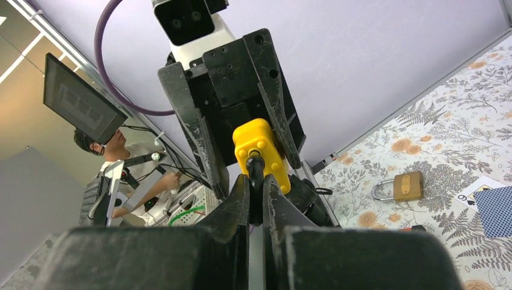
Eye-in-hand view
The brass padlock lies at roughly 0.516 m from the camera.
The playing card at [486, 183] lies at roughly 0.432 m from the camera.
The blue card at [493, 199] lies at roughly 0.405 m from the camera.
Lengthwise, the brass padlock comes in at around 0.108 m.
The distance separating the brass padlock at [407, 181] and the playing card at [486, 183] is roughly 0.119 m.
